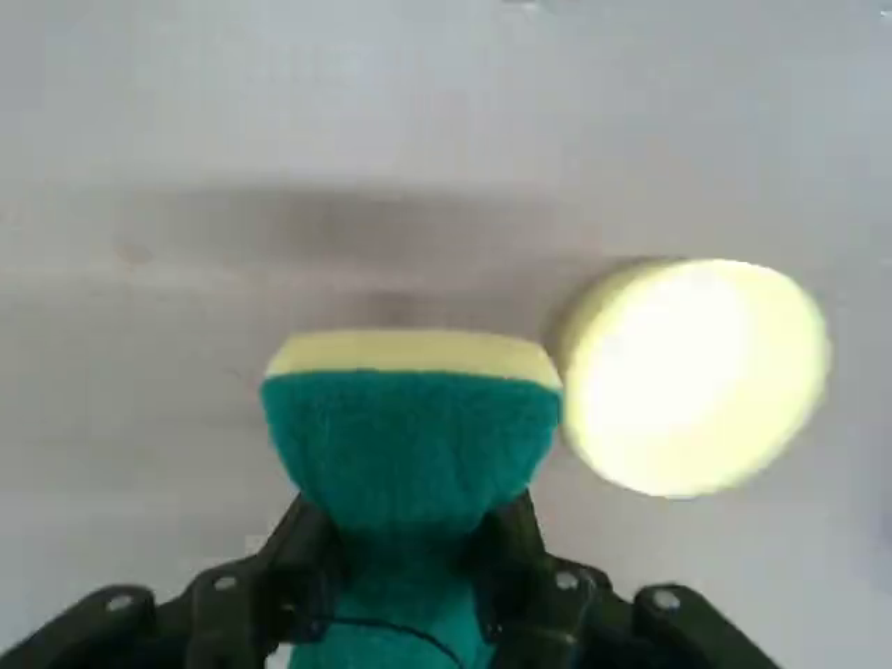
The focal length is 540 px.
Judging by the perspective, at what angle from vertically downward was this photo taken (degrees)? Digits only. 23
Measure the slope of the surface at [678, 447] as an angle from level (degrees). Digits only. 53
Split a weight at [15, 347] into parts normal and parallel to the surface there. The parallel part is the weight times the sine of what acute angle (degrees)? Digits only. 0
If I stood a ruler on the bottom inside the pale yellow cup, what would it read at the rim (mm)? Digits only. 31
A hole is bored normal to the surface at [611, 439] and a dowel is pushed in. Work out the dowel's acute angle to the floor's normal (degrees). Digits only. 55
